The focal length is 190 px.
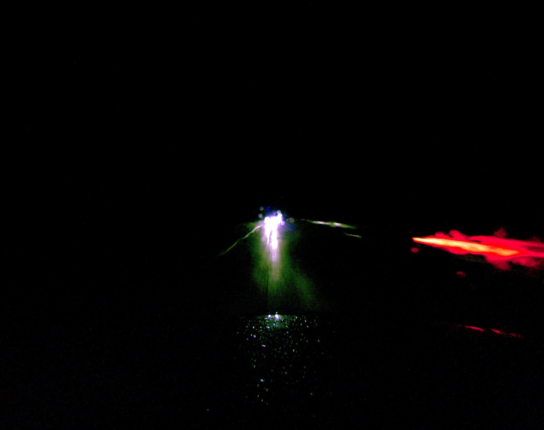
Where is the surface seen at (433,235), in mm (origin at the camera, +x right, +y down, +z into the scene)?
(3184, 372, 3791)

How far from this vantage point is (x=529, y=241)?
245cm

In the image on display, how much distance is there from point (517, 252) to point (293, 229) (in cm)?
1906

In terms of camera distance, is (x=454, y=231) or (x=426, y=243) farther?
(x=426, y=243)

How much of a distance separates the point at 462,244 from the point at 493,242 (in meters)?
0.39

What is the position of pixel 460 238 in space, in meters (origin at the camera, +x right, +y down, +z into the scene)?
(3.20, 0.36, 3.25)

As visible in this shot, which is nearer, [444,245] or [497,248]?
[497,248]

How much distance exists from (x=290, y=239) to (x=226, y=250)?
4.90 meters

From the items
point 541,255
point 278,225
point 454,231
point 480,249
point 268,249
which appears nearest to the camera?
point 541,255

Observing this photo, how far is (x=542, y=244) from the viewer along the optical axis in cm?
245

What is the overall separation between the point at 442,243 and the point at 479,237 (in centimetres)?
51

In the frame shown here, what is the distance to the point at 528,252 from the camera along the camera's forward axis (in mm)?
2447

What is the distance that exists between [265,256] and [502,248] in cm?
640

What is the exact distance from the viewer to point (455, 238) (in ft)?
11.1

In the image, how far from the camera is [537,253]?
2.41m

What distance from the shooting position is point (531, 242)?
95.2 inches

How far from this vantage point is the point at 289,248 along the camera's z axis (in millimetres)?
9482

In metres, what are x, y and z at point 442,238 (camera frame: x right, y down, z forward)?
(3.14, 0.39, 3.53)

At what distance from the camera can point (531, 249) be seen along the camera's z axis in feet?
7.99

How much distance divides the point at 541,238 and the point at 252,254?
7568 millimetres

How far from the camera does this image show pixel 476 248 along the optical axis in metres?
2.96

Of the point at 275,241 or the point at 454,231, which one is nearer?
the point at 454,231

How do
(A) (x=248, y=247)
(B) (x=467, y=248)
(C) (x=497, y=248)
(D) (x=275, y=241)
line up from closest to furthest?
(C) (x=497, y=248) < (B) (x=467, y=248) < (A) (x=248, y=247) < (D) (x=275, y=241)
